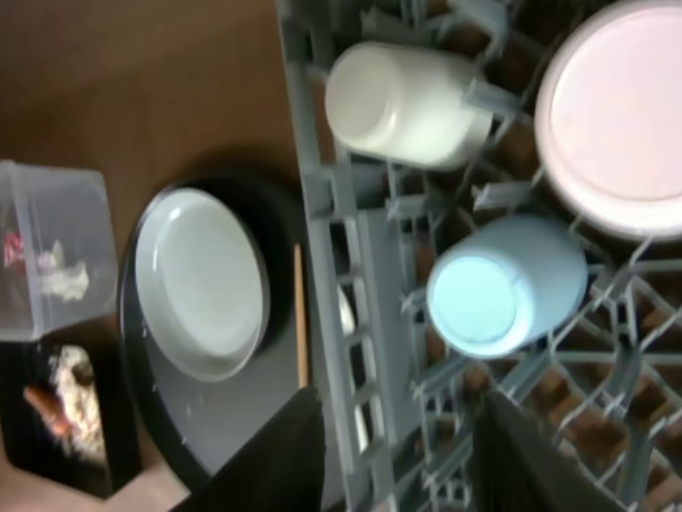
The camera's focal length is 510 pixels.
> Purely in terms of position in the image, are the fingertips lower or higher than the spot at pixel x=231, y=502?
higher
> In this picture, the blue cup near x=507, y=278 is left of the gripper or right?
right
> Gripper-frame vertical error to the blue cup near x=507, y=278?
down 4.9 cm
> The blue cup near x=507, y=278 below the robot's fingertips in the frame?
no
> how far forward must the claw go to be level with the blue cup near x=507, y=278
about 13.6 cm
